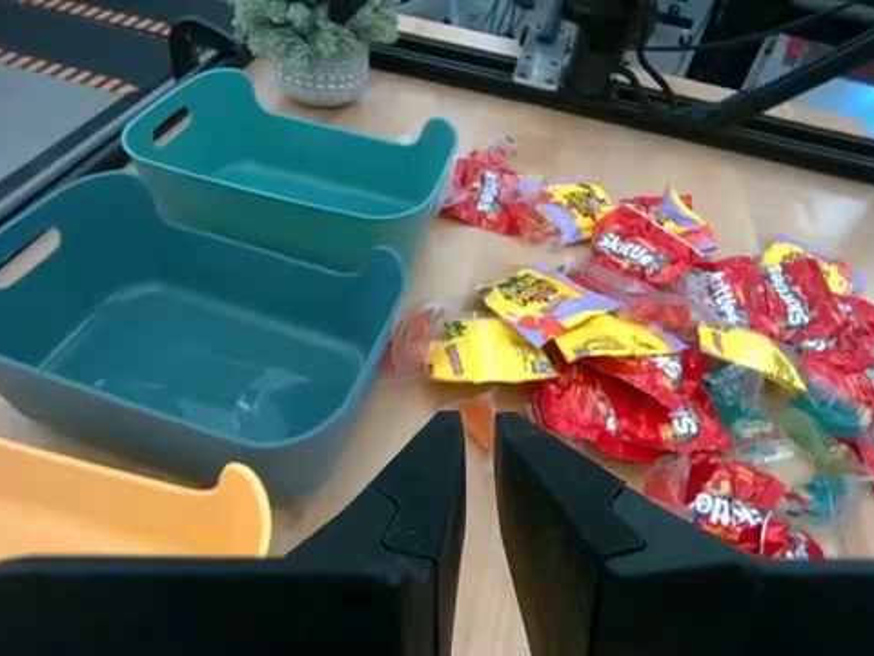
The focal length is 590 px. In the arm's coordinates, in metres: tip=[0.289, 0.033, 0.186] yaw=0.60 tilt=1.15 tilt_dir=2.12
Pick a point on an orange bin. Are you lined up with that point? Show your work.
Orange bin: pixel (48, 520)
Going straight down, the gripper lands: below the image
Offset right in the image ≈ -0.170 m
Offset up in the image ≈ 0.069 m
Image right, in the arm's axes = (cos(yaw), sin(yaw)) = (cos(0.60), sin(0.60)) = (0.825, 0.565)
Image up, in the arm's axes = (-sin(yaw), cos(yaw)) = (-0.565, 0.825)
Move = offset right × image right + offset up × image up = -0.170 × (0.825, 0.565) + 0.069 × (-0.565, 0.825) = (-0.179, -0.039) m
Target = tip + move = (0.289, 0.033) + (-0.179, -0.039) = (0.110, -0.006) m
Length of the move = √((-0.179)² + (-0.039)²) = 0.183 m
Lined up (within 0.02 m)? 0.183 ≥ 0.02, so no
